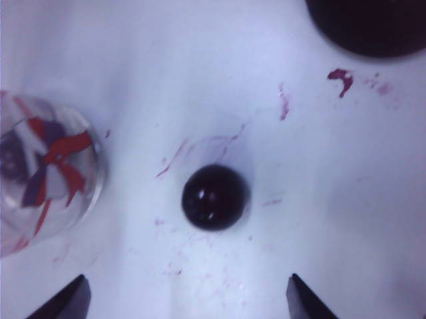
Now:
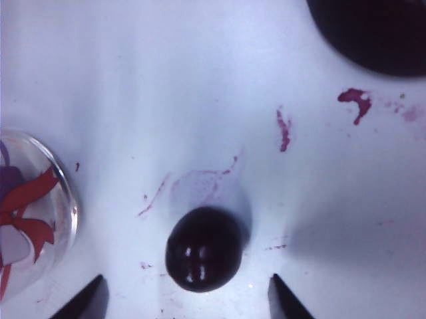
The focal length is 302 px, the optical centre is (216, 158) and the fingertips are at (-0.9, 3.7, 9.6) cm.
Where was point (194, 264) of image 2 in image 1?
[205, 205]
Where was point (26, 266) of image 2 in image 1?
[60, 207]
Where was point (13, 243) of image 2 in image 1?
[55, 181]
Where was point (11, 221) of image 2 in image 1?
[56, 162]
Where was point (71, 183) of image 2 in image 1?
[100, 148]
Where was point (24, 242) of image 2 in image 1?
[63, 184]
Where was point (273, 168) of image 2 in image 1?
[273, 134]
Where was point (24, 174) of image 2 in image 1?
[65, 131]
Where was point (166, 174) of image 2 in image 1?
[183, 140]
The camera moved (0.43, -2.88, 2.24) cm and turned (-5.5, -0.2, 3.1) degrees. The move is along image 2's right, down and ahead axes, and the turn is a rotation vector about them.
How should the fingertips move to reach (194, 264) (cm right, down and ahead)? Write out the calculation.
In image 1: (205, 205)
Lens distortion: small
Corrected for the turn = (205, 205) rotated by (5.5, 0.2, -3.1) degrees = (208, 176)
Shift in y = 176 - 264 = -88 px
Pixels from centre = 176 - 158 = 18 px
Depth = (focal length * move down - pixels from centre * move ahead) / shift = (302 * (-2.88) - 18 * 2.24) / (-88) = (-869.76 - 40.32) / (-88) = -910.08 / (-88) = 10.3 cm
Right of the camera = (x - centre x) * depth / focal length = (194 - 216) * 10.3 / 302 = -0.8 cm
Down from the camera = (y - centre y) * depth / focal length = (264 - 158) * 10.3 / 302 = 3.6 cm
From the fingertips = (right, down, depth) - fingertips = (-0.8, 3.6, 10.3) - (-0.9, 3.7, 9.6) = (0.1, -0.1, 0.7) cm
Would closing now pinch that exact spot? maybe
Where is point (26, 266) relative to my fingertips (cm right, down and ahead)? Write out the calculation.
In image 1: (60, 207)
Lens distortion: small
Corrected for the turn = (60, 207) rotated by (5.5, 0.2, -3.1) degrees = (65, 186)
Shift in y = 186 - 266 = -80 px
Pixels from centre = 186 - 158 = 28 px
Depth = (focal length * move down - pixels from centre * move ahead) / shift = (302 * (-2.88) - 28 * 2.24) / (-80) = (-869.76 - 62.72) / (-80) = -932.48 / (-80) = 11.7 cm
Right of the camera = (x - centre x) * depth / focal length = (26 - 216) * 11.7 / 302 = -7.4 cm
Down from the camera = (y - centre y) * depth / focal length = (266 - 158) * 11.7 / 302 = 4.2 cm
From the fingertips = (right, down, depth) - fingertips = (-7.4, 4.2, 11.7) - (-0.9, 3.7, 9.6) = (-6.5, 0.5, 2.1) cm
Would closing now pinch that exact spot? no
